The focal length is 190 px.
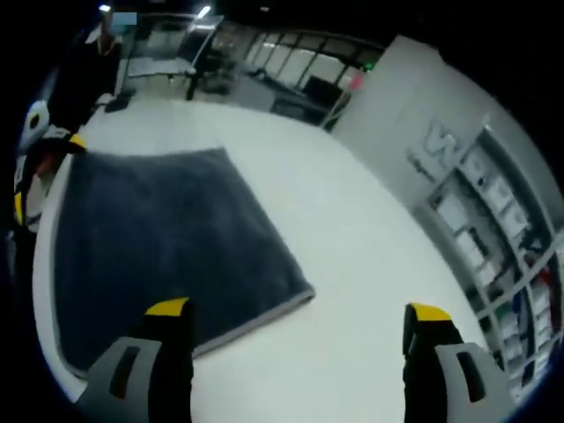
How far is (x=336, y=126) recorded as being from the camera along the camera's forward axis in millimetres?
2564

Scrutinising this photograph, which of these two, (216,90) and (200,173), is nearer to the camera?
(200,173)

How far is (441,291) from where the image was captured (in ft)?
1.49

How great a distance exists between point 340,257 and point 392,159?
241.9cm

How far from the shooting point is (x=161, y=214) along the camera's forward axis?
0.20 m

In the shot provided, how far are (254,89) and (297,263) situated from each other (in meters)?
2.55

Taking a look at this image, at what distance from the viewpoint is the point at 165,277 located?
0.16m

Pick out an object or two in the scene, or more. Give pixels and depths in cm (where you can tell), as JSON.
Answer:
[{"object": "towel", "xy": [158, 239], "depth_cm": 17.9}, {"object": "shelves", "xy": [493, 239]}]

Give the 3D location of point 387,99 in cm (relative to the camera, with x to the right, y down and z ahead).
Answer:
(130.6, -167.5, 196.1)

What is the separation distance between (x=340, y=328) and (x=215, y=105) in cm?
80.9

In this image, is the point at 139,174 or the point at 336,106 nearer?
the point at 139,174

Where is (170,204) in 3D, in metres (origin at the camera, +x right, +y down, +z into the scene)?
(-0.169, -0.020, 0.218)

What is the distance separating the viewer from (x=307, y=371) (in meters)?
0.17

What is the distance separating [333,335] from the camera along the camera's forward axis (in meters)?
0.22

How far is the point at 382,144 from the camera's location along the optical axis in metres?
2.24

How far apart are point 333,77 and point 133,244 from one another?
4.30 m

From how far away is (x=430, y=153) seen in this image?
1.81 m
